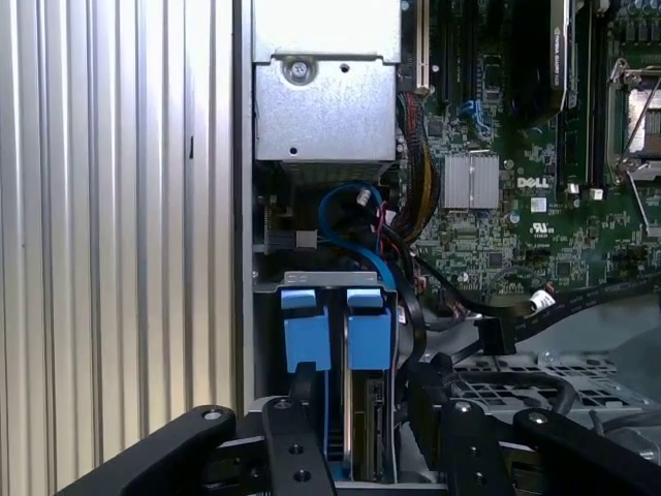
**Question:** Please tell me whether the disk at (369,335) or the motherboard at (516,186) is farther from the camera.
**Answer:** the motherboard

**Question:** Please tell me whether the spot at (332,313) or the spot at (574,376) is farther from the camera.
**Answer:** the spot at (574,376)

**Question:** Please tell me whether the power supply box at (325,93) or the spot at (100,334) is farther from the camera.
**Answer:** the spot at (100,334)

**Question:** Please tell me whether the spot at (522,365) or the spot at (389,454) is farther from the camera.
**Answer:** the spot at (522,365)

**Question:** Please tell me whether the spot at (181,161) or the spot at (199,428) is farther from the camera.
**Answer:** the spot at (181,161)

